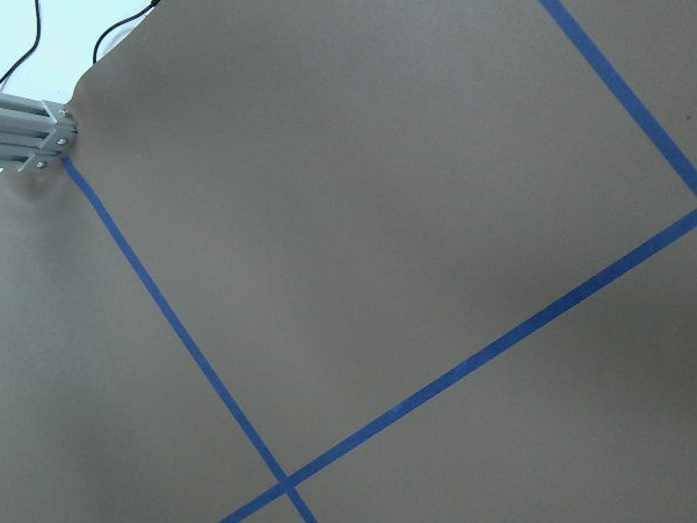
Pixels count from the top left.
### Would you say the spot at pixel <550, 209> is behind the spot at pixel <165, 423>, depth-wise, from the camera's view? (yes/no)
no

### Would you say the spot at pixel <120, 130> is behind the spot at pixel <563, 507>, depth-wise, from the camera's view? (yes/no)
yes

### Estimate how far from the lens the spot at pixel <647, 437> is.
Somewhere near 37.1 cm.

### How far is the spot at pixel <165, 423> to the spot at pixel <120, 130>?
Best guess: 27.1 cm.

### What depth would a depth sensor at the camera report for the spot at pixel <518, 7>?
37.6 cm or so.

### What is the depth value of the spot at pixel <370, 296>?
It's roughly 42.6 cm from the lens.

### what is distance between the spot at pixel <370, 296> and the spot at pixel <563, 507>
I'd say 21.0 cm.

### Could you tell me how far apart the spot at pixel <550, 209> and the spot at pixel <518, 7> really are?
Roughly 14.5 cm.

